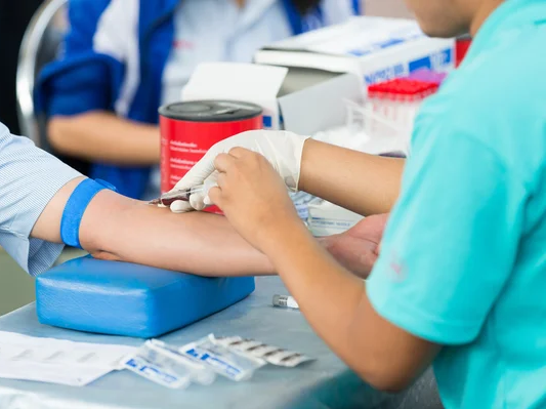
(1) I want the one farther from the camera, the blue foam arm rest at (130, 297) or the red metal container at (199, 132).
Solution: The red metal container
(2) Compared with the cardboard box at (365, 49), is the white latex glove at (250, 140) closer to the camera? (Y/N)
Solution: Y
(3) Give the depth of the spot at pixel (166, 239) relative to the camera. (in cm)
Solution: 186.3 cm
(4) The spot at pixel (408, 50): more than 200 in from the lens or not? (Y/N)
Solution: N
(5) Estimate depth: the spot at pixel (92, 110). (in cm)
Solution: 292.6 cm
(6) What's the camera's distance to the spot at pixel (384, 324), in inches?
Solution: 58.2 in
